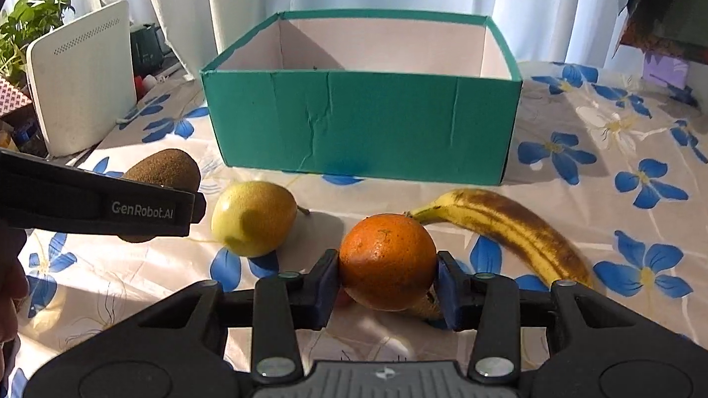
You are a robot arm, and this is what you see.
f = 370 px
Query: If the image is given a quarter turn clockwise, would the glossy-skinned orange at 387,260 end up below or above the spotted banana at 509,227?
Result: above
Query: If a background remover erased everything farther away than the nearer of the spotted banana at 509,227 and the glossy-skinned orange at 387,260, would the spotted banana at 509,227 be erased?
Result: yes
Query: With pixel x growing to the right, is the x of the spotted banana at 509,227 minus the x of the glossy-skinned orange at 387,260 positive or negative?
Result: positive
